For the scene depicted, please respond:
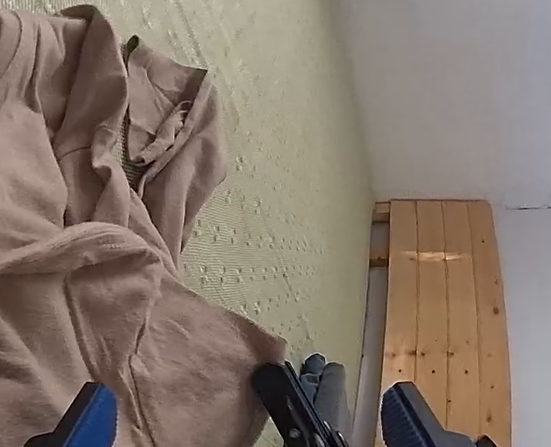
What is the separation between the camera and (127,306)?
0.627 feet

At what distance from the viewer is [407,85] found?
134.3cm

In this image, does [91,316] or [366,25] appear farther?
[366,25]

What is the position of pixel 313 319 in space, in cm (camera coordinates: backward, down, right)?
(-77.4, 16.2, 6.5)

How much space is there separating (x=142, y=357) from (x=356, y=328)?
44.15 inches

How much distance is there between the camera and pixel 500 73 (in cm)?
123.5

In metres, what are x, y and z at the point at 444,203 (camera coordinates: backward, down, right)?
(-1.643, -0.082, 0.630)

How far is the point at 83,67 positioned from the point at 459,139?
4.702 ft

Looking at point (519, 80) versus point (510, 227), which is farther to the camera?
point (510, 227)

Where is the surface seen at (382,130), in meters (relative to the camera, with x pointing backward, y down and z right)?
(-1.484, -0.312, 0.355)

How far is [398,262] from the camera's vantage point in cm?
152.3

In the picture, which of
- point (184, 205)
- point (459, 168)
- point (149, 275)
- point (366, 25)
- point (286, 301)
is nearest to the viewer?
point (149, 275)

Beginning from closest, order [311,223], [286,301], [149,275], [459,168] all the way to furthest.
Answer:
[149,275], [286,301], [311,223], [459,168]

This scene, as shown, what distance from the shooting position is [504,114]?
4.387 feet

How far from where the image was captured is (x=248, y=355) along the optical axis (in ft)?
0.792

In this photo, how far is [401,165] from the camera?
5.199 ft

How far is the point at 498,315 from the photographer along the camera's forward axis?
1.302 meters

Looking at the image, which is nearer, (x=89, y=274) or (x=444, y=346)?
(x=89, y=274)

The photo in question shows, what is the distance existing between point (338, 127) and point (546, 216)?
1.027 metres

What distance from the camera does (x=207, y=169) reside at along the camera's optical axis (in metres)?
0.325

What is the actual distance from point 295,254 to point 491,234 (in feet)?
3.657

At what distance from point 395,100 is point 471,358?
81.6 centimetres

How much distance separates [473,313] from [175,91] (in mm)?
1257
